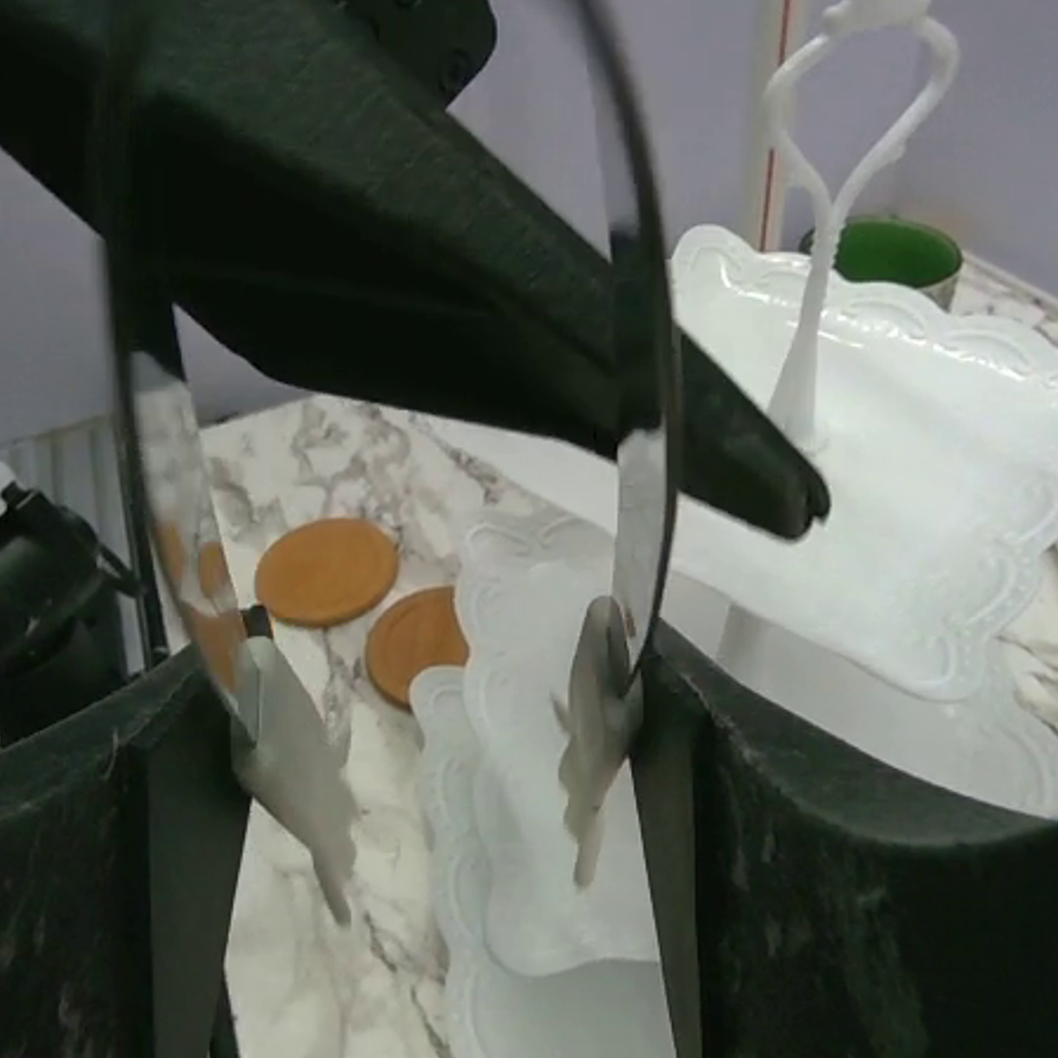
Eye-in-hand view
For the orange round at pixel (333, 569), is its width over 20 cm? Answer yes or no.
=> No.
